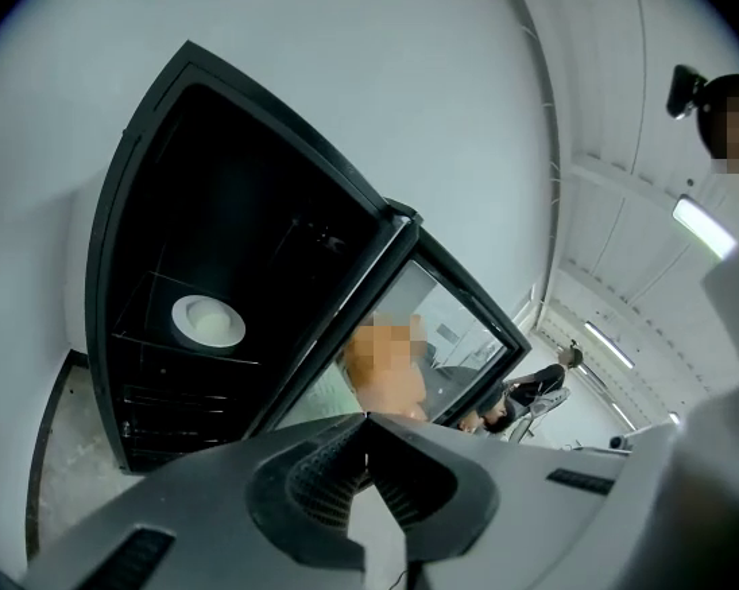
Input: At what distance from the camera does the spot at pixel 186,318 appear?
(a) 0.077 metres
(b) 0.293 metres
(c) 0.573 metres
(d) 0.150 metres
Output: (b)
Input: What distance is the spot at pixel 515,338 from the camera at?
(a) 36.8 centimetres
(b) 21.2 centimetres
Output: (a)
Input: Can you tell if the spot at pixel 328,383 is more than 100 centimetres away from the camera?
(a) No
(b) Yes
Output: (a)
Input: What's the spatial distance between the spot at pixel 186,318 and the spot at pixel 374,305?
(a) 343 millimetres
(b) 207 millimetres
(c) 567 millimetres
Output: (a)
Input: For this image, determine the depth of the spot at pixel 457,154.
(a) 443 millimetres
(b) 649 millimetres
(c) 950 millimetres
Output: (c)
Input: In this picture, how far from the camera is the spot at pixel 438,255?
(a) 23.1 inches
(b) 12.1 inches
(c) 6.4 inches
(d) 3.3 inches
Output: (b)
